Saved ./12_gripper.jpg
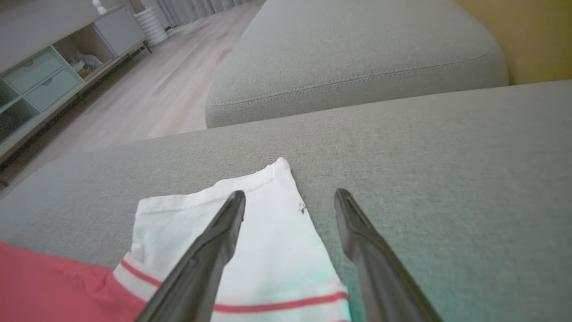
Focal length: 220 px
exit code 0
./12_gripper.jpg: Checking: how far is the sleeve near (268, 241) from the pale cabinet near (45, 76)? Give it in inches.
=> Approximately 95.8 in.
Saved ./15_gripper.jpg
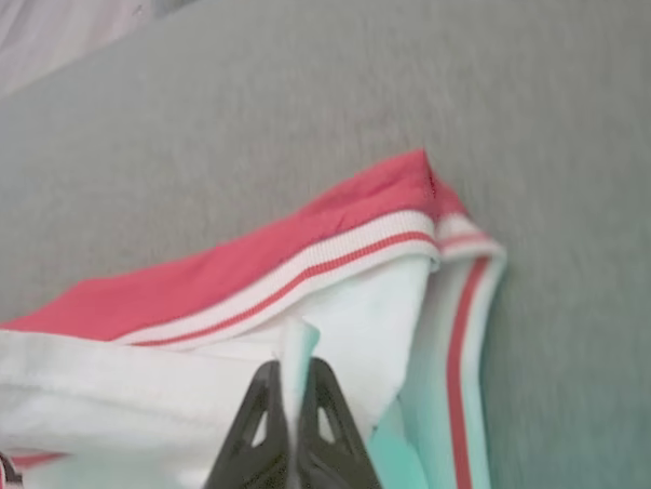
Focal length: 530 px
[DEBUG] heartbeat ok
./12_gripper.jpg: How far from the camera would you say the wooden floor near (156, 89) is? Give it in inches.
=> Approximately 65.1 in.
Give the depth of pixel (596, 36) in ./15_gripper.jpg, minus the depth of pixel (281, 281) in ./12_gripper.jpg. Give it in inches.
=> 2.6 in.
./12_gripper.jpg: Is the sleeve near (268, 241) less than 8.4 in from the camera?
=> Yes.
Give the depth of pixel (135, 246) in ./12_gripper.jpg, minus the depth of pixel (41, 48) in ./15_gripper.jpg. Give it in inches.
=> -54.3 in.
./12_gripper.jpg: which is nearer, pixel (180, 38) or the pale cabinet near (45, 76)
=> The pale cabinet near (45, 76).
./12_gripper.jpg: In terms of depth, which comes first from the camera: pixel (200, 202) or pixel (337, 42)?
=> Pixel (200, 202).
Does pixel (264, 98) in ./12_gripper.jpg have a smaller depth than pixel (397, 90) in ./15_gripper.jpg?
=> No.
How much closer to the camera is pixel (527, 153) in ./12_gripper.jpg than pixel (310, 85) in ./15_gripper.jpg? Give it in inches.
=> 3.7 in.
